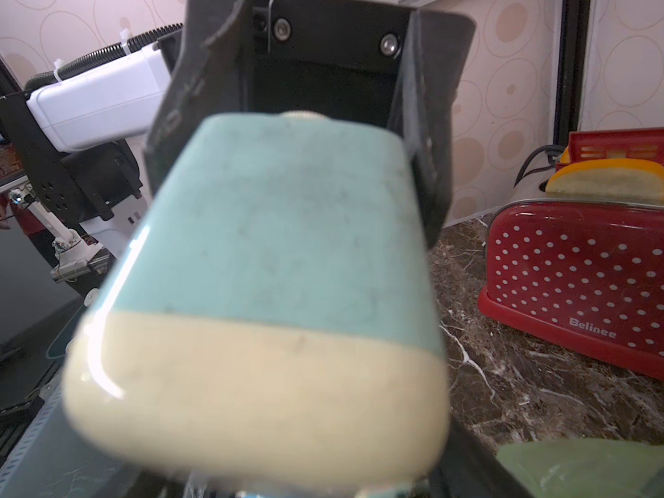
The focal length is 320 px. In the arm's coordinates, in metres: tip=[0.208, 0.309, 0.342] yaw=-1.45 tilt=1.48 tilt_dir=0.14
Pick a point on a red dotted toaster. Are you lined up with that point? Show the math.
Red dotted toaster: at (633, 283)
Where the gripper would land, going straight down: below the image
Gap right in the image ~ 0.289 m
Gap up in the image ~ 0.208 m
Image right, in the arm's axes = (cos(yaw), sin(yaw)) = (cos(-1.45), sin(-1.45)) = (0.121, -0.993)
Image up, in the arm's axes = (-sin(yaw), cos(yaw)) = (0.993, 0.121)
Move = gap right * image right + gap up * image up = 0.289 * (0.121, -0.993) + 0.208 * (0.993, 0.121) = (0.242, -0.262) m
Target = tip + move = (0.208, 0.309) + (0.242, -0.262) = (0.450, 0.047) m
Distance to move = sqrt(0.242**2 + (-0.262)**2) = 0.357 m
Lined up (within 0.02 m)? 0.357 >= 0.02, so no
